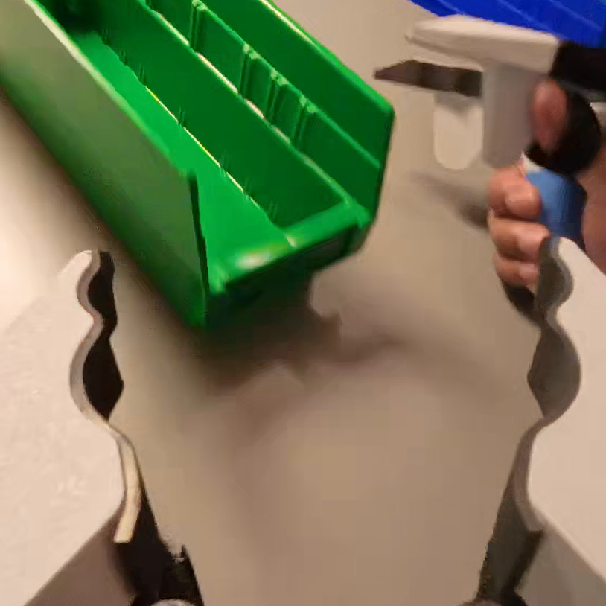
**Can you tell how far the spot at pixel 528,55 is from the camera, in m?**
0.255 metres

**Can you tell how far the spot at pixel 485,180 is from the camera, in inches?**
16.2 inches

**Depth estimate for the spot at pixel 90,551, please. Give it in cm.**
6.8 centimetres

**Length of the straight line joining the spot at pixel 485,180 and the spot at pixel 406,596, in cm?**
28.1 centimetres

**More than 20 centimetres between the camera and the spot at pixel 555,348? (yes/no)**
no

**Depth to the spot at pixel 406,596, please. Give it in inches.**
9.2 inches

